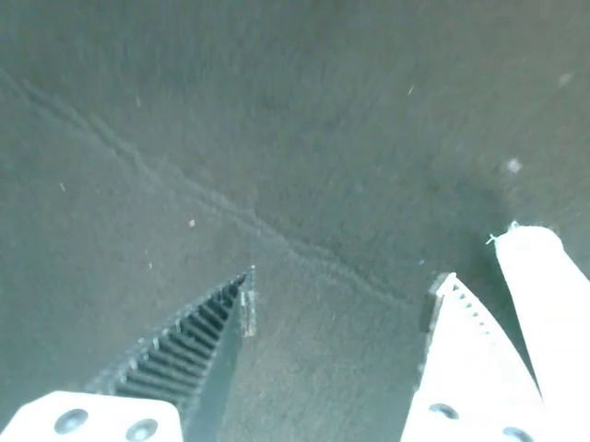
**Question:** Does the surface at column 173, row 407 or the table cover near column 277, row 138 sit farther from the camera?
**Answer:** table cover near column 277, row 138

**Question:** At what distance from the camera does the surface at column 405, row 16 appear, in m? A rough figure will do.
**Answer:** 0.21

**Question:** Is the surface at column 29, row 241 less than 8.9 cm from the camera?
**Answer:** No.

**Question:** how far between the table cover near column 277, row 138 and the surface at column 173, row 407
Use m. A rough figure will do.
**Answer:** 0.15

